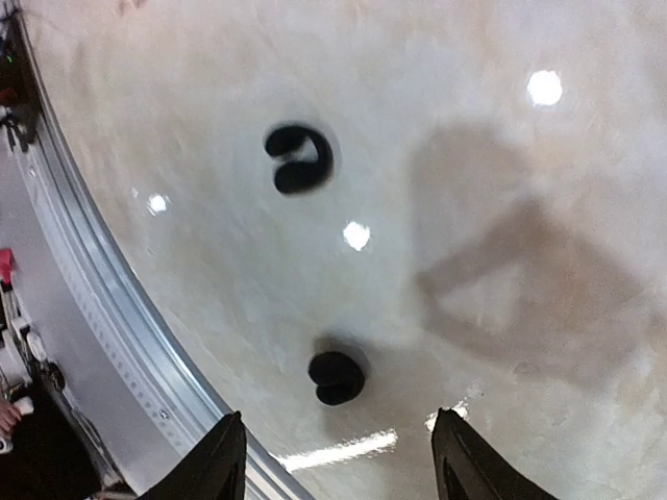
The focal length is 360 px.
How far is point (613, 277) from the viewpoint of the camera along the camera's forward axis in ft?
0.30

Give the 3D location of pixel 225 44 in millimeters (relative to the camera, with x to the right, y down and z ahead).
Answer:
(-47, -88, 132)

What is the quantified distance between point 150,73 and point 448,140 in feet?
0.51

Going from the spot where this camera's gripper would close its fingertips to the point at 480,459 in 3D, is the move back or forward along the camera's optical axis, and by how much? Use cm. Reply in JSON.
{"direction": "back", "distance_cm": 2.9}

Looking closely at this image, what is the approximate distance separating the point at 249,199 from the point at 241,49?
65 millimetres

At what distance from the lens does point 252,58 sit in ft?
0.42

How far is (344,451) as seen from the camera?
0.556ft

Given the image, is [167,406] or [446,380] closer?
[446,380]

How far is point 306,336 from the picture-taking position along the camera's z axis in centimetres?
15.6

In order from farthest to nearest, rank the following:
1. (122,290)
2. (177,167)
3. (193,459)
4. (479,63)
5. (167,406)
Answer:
(167,406)
(122,290)
(177,167)
(479,63)
(193,459)

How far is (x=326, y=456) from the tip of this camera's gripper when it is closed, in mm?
107

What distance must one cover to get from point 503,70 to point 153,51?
0.550ft

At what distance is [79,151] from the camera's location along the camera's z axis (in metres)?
0.21

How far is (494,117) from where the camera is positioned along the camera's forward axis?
0.317 ft

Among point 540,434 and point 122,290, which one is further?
point 122,290

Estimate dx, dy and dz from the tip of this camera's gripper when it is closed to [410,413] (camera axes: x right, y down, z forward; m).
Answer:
(0.032, 0.019, 0.049)

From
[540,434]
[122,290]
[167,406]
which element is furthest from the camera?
[167,406]

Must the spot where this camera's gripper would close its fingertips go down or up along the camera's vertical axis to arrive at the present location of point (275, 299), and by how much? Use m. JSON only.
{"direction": "up", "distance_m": 0.030}

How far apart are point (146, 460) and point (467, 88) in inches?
19.70

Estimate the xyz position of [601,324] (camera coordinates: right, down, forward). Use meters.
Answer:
(0.091, 0.026, 0.096)

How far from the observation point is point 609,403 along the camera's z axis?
10.0 centimetres

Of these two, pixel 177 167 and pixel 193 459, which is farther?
pixel 177 167

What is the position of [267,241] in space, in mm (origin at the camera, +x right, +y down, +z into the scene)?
(-29, -3, 150)

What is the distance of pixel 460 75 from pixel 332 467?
201mm

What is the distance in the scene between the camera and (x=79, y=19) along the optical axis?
0.592ft

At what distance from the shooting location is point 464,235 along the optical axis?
0.367ft

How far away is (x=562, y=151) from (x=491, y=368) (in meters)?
0.08
